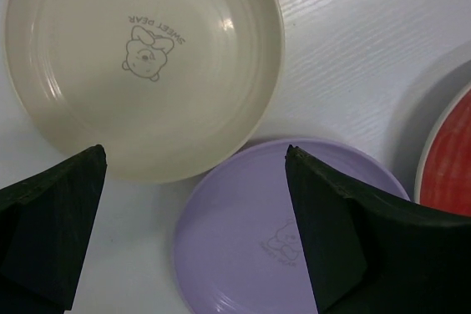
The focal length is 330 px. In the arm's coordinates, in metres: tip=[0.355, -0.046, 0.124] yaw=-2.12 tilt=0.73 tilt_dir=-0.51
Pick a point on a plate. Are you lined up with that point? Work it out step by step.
Plate: pixel (144, 40)
Going straight down, the gripper lands at: (205, 116)
Gap right in the image: about -0.046 m
Gap up in the image: about 0.060 m
Image right, in the arm's axes = (cos(yaw), sin(yaw)) = (cos(-2.12), sin(-2.12)) = (-0.522, -0.853)
Image up, in the arm's axes = (-sin(yaw), cos(yaw)) = (0.853, -0.522)
Move = gap right * image right + gap up * image up = -0.046 * (-0.522, -0.853) + 0.060 * (0.853, -0.522) = (0.075, 0.008) m
Target = tip + move = (0.355, -0.046) + (0.075, 0.008) = (0.430, -0.038) m
Distance to move = sqrt(0.075^2 + 0.008^2) = 0.075 m
Lined up (within 0.02 m)? 0.075 >= 0.02, so no
